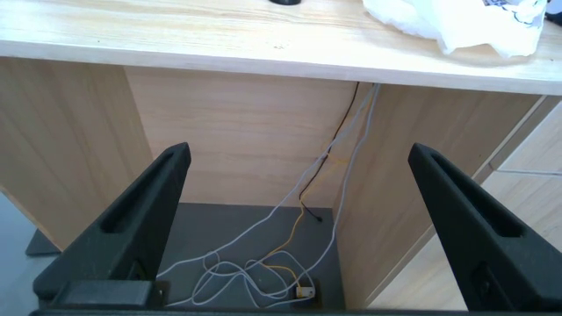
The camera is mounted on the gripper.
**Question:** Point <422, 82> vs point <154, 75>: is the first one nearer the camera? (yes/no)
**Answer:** yes

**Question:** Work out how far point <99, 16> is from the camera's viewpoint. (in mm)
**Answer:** Maybe 331 millimetres.

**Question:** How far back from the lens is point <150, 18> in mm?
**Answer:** I'd say 339 millimetres.

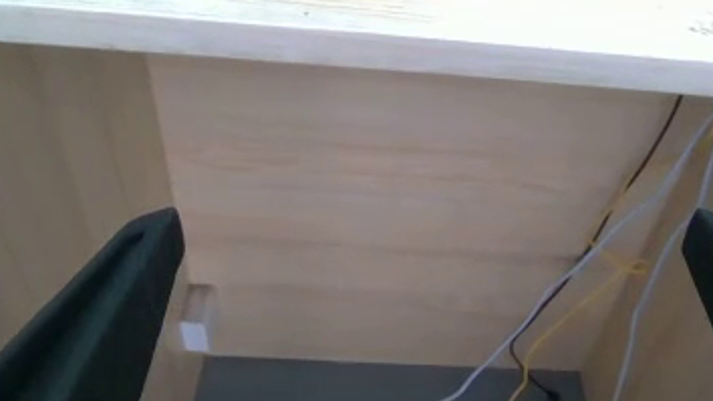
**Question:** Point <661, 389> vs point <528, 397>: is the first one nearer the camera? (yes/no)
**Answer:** yes

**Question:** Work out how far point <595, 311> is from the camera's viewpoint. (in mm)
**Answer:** Maybe 1142 millimetres.

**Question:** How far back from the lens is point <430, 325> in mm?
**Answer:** I'd say 1186 millimetres.

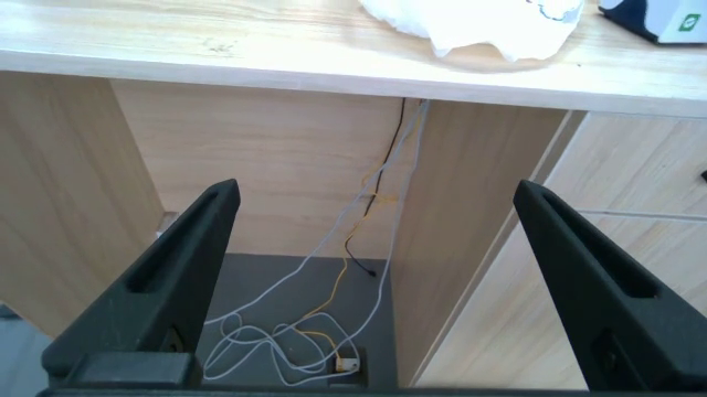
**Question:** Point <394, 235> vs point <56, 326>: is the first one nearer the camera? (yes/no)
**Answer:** no

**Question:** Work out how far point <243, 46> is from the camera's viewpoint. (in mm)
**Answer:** Maybe 319 millimetres.

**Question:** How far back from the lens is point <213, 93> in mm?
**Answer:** I'd say 856 millimetres.

